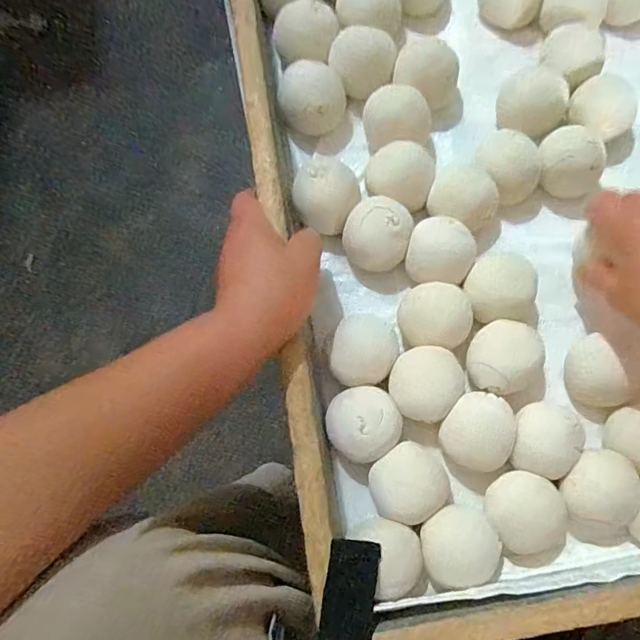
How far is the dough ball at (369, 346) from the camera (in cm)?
36.6
